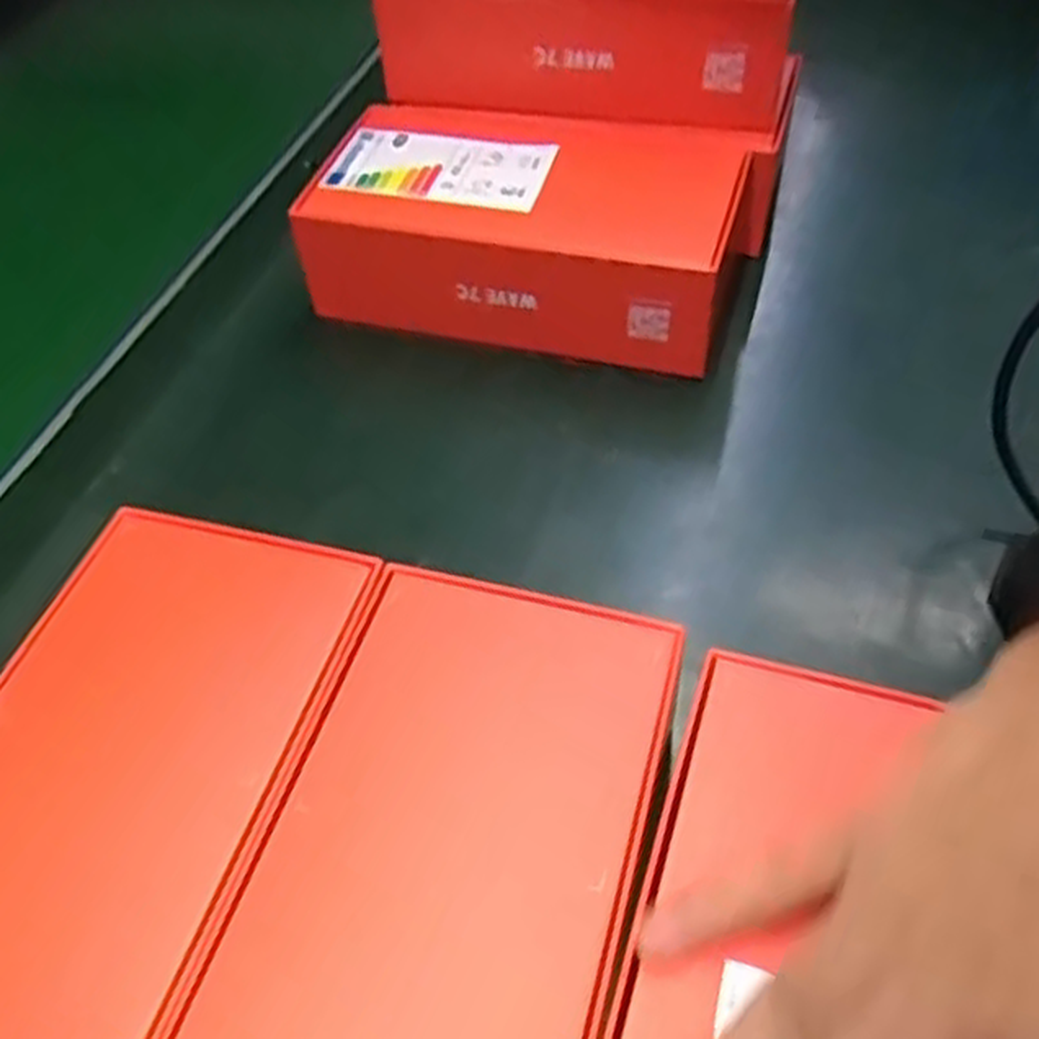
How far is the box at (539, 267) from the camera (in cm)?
46.0
